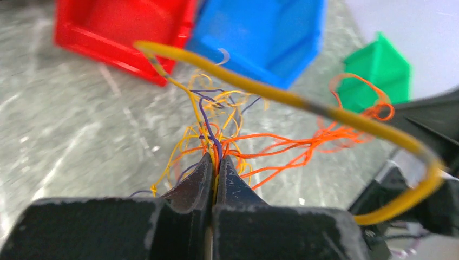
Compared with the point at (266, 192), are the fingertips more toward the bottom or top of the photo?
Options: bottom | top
top
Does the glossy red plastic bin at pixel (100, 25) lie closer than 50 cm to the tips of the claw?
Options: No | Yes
Yes
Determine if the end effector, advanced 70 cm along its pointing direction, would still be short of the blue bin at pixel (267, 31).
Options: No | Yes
No
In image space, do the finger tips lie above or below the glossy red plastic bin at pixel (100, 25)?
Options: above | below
below
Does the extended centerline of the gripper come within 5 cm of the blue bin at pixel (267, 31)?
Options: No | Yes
No
